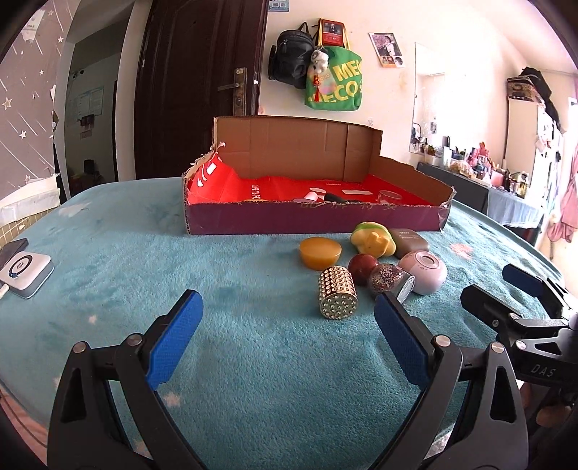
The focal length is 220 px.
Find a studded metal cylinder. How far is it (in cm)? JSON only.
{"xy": [338, 296], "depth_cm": 13.0}
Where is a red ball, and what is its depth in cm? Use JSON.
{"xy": [362, 265], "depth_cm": 16.7}
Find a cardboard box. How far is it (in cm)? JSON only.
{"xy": [271, 159], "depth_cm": 45.3}
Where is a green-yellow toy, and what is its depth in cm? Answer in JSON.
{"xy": [372, 239], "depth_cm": 19.3}
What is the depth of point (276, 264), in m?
0.194
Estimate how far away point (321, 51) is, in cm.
84.3
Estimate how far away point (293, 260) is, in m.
0.201
